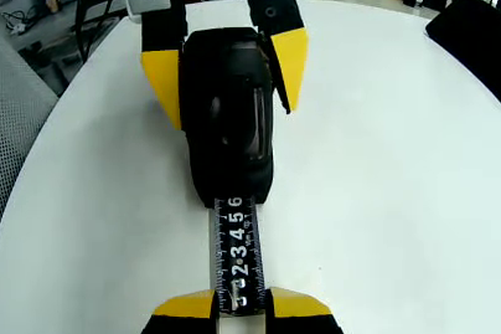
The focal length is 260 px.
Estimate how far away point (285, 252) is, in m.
0.137
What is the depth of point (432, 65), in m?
0.271
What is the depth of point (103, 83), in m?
0.261
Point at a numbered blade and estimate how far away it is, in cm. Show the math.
Position in the image: (239, 265)
Opposite edges: (216, 257), (259, 255)
Apparent size = sqrt((259 - 216)^2 + (257 - 255)^2) = 43 px
Physical size ≈ 2.2 cm
Depth = focal length * physical size / apparent size = 260 * 2.2 / 43 = 13.3 cm
